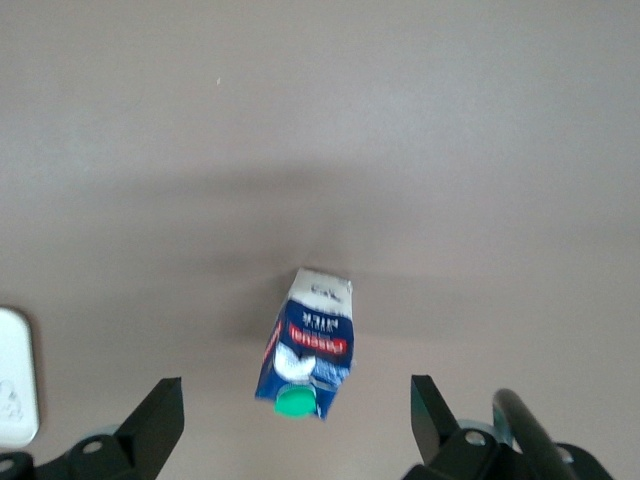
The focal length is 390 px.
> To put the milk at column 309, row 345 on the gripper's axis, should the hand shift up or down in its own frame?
Shift down.
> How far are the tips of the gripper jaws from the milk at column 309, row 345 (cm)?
The gap is 19 centimetres.
